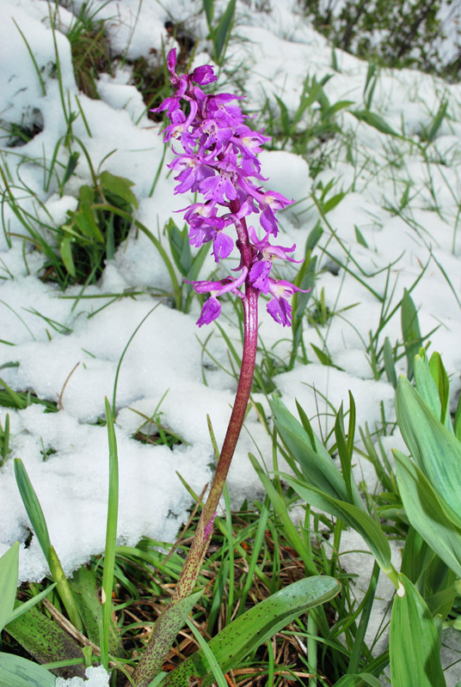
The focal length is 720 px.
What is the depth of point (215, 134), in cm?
22.2
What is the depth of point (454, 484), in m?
0.225
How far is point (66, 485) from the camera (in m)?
0.328
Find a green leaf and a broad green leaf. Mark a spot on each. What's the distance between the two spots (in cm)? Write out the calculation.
Green leaf: pixel (108, 538), depth ≈ 24.6 cm
Broad green leaf: pixel (46, 540), depth ≈ 24.8 cm
Difference across the image ≈ 2.2 cm
Depth difference = 24.8 − 24.6 = 0.2 cm
Straight-line distance = √(difference across the image² + depth difference²) = √(2.2² + 0.2²) = 2.2 cm
